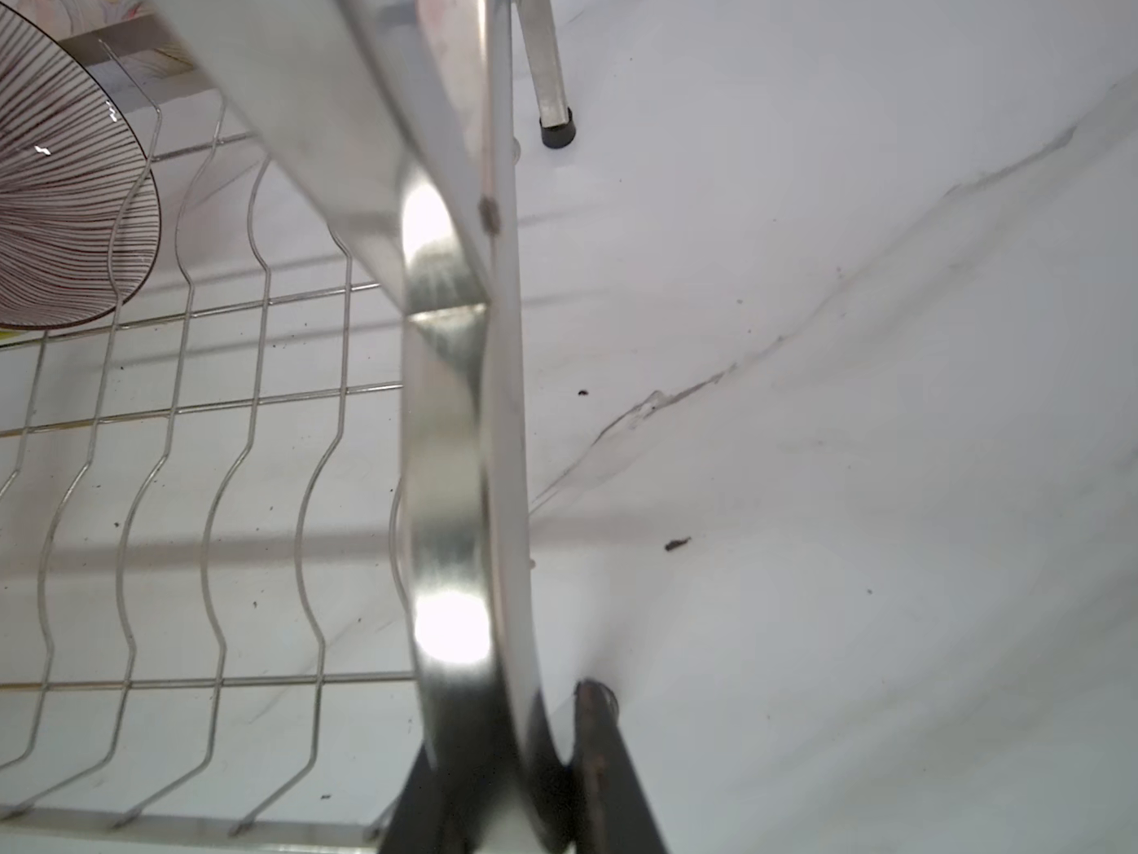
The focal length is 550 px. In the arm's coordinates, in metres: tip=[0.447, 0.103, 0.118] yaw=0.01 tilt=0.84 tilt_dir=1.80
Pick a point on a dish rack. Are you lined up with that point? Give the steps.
Dish rack: at (182, 654)
Where the gripper would land, going straight down: (578, 667)
Error right in the image ≈ -0.163 m
Error up in the image ≈ 0.004 m
Image right, in the arm's axes = (cos(yaw), sin(yaw)) = (cos(0.01), sin(0.01)) = (1.000, 0.010)
Image up, in the arm's axes = (-sin(yaw), cos(yaw)) = (-0.010, 1.000)
Move = error right × image right + error up × image up = -0.163 × (1.000, 0.010) + 0.004 × (-0.010, 1.000) = (-0.163, 0.002) m
Target = tip + move = (0.447, 0.103) + (-0.163, 0.002) = (0.284, 0.105) m
Distance to move = √((-0.163)² + 0.002²) = 0.163 m
Lined up (within 0.02 m)? 0.163 ≥ 0.02, so no
